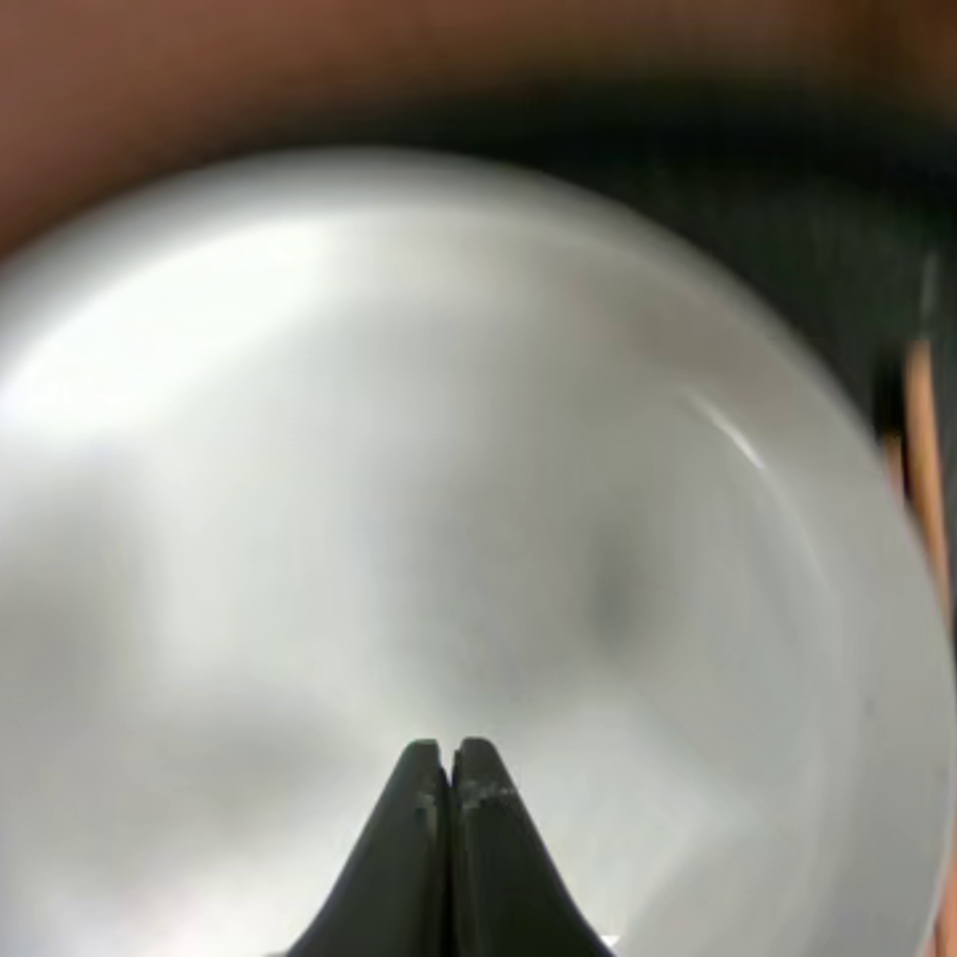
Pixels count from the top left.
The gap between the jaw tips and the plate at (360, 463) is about 3 inches.
